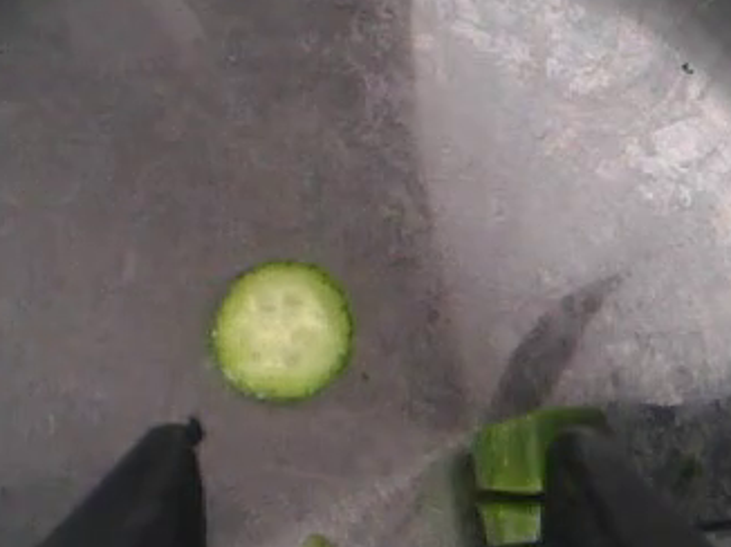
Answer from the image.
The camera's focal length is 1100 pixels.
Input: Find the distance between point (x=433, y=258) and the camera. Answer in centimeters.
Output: 21.1 cm
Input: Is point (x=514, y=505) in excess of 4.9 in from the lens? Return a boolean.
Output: true
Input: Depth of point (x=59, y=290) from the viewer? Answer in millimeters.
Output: 185 mm
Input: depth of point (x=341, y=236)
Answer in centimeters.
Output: 20.5 cm
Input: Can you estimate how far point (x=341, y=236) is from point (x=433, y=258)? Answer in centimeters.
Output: 1.9 cm
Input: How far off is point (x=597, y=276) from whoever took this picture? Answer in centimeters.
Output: 22.3 cm
